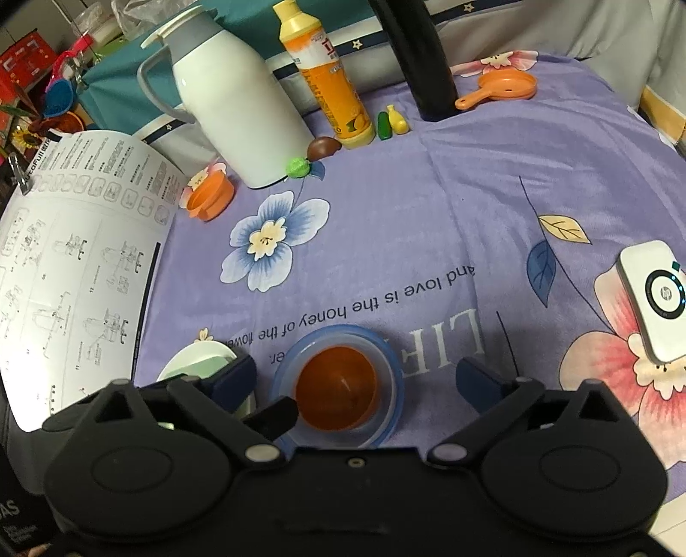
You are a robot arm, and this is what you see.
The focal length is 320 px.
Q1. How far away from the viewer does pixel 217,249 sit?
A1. 44.9 cm, roughly.

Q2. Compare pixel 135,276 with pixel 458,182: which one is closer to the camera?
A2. It looks like pixel 458,182 is nearer.

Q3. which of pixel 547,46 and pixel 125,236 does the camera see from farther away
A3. I think pixel 125,236.

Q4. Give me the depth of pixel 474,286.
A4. Estimated at 25.3 cm.

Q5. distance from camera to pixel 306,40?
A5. Its depth is about 29.5 cm.

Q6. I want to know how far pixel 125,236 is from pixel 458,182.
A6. Close to 56.7 cm.

